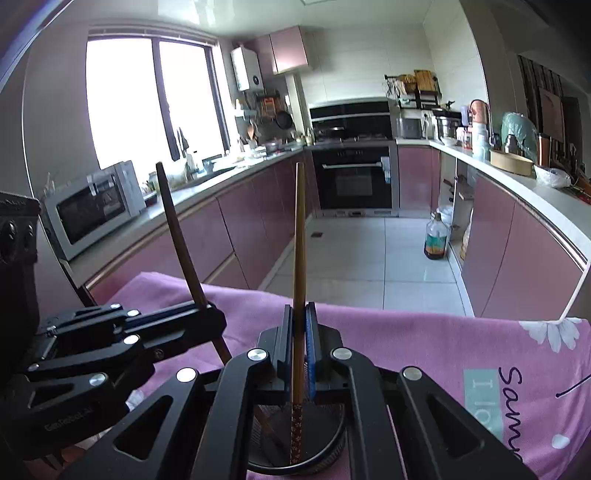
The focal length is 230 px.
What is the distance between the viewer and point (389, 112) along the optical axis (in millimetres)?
1875

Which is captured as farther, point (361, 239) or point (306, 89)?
point (306, 89)

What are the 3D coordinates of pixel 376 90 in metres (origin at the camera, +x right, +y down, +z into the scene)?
(0.860, -1.787, 1.866)

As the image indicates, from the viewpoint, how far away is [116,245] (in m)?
0.537

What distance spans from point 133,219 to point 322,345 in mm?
963

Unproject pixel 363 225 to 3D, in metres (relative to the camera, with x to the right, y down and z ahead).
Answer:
(0.628, -0.285, 2.070)

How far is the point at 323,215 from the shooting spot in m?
2.338

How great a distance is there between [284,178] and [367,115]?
123.5 centimetres

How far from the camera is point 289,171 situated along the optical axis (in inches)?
70.36

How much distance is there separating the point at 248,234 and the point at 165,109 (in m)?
1.213

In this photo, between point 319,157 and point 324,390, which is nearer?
point 324,390

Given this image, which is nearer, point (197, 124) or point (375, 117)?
point (197, 124)

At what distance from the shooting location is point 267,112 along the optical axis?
7.157 feet

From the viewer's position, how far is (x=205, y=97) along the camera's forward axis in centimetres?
162.9

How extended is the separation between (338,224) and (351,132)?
101.6cm

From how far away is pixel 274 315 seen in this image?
0.973 feet

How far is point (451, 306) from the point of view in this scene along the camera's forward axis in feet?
3.465

